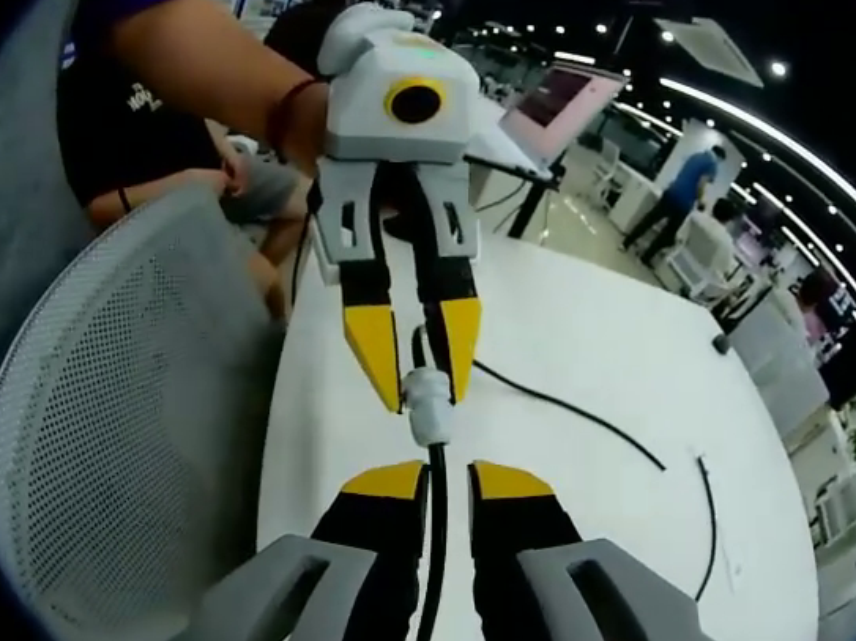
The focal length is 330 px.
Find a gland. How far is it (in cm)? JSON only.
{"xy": [424, 400], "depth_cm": 12.9}
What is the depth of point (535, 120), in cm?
61.1
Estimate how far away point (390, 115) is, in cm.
13.9
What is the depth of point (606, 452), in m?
0.336
